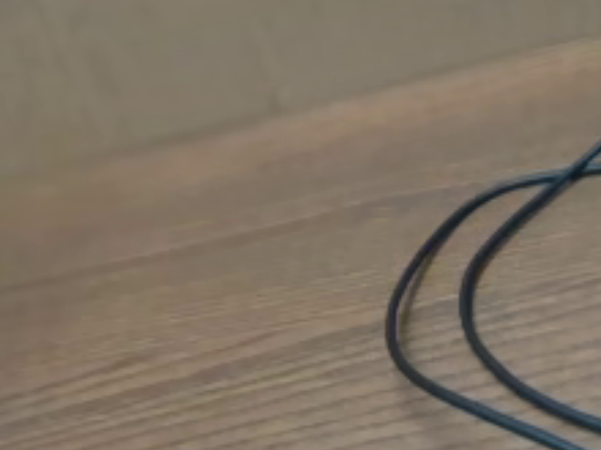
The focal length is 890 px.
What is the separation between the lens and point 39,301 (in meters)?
0.540

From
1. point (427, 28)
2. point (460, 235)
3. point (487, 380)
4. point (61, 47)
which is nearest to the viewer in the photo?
point (487, 380)

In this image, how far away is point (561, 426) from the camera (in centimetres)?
32.9

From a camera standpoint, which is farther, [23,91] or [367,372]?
[23,91]

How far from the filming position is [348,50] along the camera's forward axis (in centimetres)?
62.5

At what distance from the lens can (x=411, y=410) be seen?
363 mm

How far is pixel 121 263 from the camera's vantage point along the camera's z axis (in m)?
0.545

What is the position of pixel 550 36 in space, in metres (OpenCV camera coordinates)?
(0.173, -0.130, 0.596)

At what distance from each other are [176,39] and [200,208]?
14.5cm

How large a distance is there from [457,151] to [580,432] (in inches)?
9.06

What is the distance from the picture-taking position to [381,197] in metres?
0.507

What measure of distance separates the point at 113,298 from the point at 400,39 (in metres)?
0.266

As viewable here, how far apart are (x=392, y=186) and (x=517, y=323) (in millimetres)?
153

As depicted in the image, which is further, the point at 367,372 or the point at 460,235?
the point at 460,235

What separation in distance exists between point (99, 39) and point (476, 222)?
338 mm

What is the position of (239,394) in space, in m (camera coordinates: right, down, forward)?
(-0.027, 0.074, 0.408)

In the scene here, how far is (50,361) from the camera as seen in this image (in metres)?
0.482

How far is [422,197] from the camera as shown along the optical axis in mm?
492

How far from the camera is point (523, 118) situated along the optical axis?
1.729 feet

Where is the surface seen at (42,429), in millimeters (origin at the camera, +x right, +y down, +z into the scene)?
(-121, 96, 437)

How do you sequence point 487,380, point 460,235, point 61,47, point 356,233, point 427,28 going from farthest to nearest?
point 61,47, point 427,28, point 356,233, point 460,235, point 487,380

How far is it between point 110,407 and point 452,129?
0.854 feet
